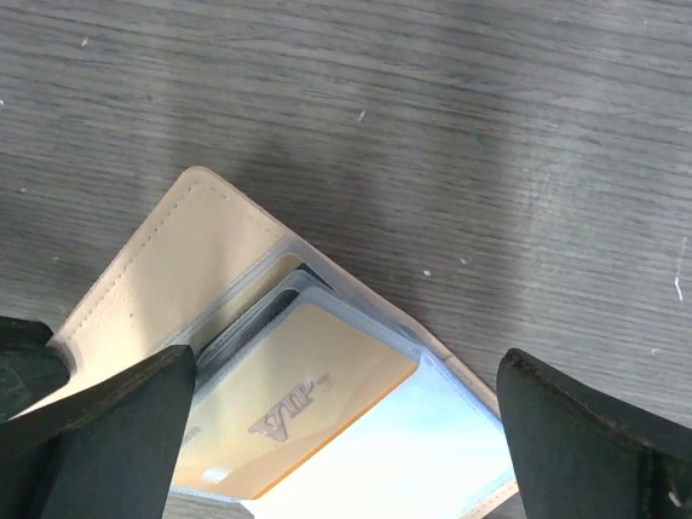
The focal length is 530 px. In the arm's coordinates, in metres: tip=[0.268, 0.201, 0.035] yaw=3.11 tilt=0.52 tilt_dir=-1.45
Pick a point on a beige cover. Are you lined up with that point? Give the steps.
Beige cover: pixel (207, 232)
Going straight down, the gripper lands at: (343, 356)
Offset right in the picture ≈ -0.033 m
Offset up in the picture ≈ 0.038 m
Picture right, in the arm's axes = (cos(yaw), sin(yaw)) = (cos(3.11), sin(3.11)) = (-1.000, 0.032)
Picture up, in the arm's axes = (-sin(yaw), cos(yaw)) = (-0.032, -1.000)
Move = offset right · picture right + offset up · picture up = -0.033 · (-1.000, 0.032) + 0.038 · (-0.032, -1.000) = (0.032, -0.039) m
New position = tip + move = (0.268, 0.201) + (0.032, -0.039) = (0.300, 0.162) m
Distance to move = √(0.032² + (-0.039)²) = 0.050 m
Lined up (within 0.02 m)? 0.050 ≥ 0.02, so no
